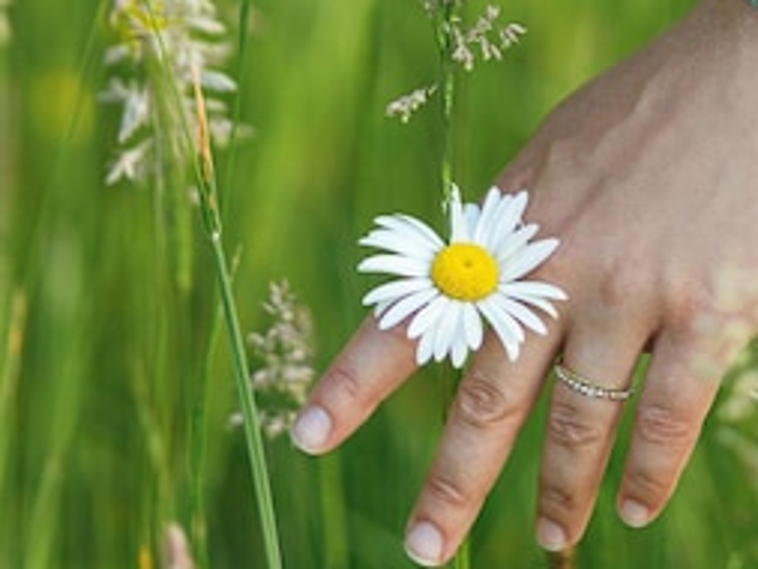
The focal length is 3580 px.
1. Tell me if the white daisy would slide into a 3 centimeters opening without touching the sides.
No
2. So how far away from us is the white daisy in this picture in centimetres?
~96.1 centimeters
